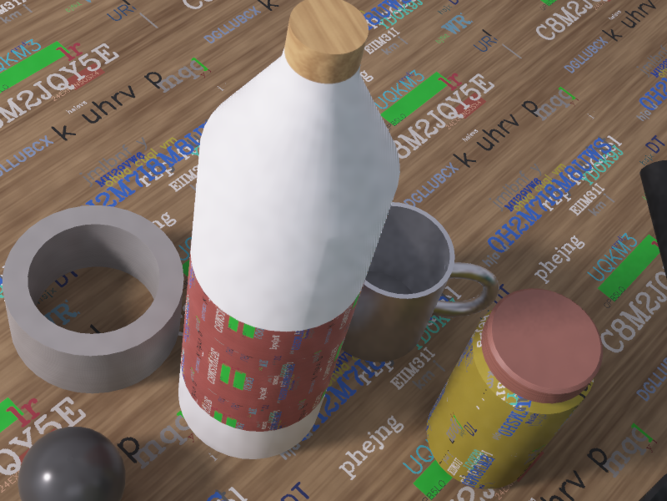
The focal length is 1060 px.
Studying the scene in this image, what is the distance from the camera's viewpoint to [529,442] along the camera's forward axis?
1.896ft

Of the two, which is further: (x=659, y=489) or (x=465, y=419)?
(x=465, y=419)

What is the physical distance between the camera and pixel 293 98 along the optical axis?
16.08 inches

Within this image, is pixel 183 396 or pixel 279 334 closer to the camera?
pixel 279 334

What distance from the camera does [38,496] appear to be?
21.52 inches

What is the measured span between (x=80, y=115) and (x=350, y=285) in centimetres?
33.9

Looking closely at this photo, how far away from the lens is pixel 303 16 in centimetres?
39.5

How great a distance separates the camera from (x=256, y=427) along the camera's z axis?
1.928 ft

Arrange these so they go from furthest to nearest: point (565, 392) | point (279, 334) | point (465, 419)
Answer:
point (465, 419) → point (565, 392) → point (279, 334)

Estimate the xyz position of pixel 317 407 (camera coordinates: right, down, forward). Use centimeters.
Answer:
(-0.9, 9.0, 61.0)

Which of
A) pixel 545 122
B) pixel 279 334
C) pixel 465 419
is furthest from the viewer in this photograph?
pixel 545 122

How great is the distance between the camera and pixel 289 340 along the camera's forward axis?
0.507 meters

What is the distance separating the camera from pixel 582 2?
0.902m

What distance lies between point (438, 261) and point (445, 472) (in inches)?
5.06

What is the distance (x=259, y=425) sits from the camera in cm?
58.6

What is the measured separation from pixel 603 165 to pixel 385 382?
0.262 m

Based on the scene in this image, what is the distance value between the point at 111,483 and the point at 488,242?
0.319 metres

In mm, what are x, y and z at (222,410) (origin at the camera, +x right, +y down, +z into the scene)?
(-61, 88, 580)

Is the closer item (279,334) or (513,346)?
(279,334)

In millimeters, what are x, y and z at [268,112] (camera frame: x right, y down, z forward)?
(-25, -54, 416)

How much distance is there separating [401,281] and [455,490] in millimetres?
146

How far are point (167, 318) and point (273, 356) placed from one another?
4.59 inches

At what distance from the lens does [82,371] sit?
0.609m
